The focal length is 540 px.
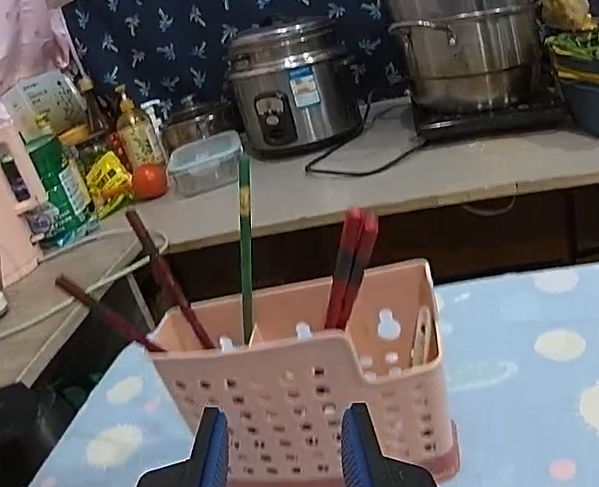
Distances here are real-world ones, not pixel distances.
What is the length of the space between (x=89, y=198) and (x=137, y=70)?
43.0cm

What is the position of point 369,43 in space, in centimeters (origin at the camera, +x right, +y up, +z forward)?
(16.8, 48.4, 123.7)

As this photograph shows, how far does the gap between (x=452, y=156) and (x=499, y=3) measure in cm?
28.4

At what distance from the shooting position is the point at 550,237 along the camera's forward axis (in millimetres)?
862

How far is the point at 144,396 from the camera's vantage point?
55.0cm

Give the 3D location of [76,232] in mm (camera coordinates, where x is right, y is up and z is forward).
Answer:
(-425, 26, 974)

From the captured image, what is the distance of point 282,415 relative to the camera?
1.102ft

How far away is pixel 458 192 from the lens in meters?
0.735

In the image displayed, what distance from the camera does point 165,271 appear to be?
37.8cm

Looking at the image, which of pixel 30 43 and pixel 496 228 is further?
pixel 30 43

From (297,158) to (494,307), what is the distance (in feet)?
2.046

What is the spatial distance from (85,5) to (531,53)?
1.098 m

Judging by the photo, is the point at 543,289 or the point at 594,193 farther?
the point at 594,193

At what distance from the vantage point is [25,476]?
0.656 meters

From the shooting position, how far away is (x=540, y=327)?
0.472 meters

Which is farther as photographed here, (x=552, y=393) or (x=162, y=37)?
(x=162, y=37)

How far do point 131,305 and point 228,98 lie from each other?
0.711 m

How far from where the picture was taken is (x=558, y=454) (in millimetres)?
335

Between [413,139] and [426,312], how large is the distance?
706mm

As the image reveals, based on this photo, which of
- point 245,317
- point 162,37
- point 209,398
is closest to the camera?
point 209,398

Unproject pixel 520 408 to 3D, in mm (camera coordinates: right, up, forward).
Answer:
(176, -127, 390)

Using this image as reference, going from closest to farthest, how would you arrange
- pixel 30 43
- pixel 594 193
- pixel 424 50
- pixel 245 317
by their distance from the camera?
1. pixel 245 317
2. pixel 594 193
3. pixel 424 50
4. pixel 30 43

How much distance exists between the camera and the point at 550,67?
2.927ft
